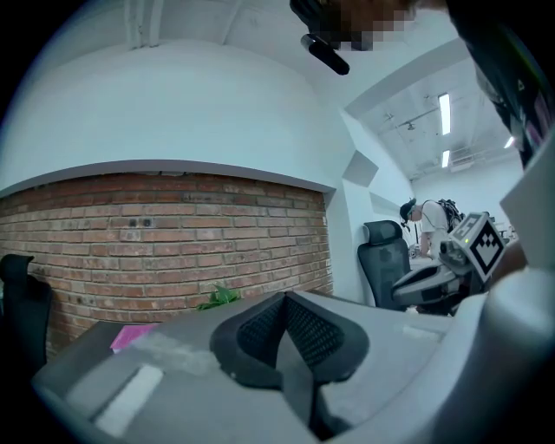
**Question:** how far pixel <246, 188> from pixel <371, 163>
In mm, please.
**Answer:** 925 millimetres

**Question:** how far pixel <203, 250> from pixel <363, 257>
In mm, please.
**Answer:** 877 millimetres

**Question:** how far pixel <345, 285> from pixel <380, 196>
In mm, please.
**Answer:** 1051 millimetres

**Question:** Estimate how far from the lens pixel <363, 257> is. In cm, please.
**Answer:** 71.3 centimetres

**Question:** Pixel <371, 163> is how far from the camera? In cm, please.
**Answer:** 82.2 centimetres

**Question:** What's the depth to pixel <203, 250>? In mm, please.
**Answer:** 525 millimetres

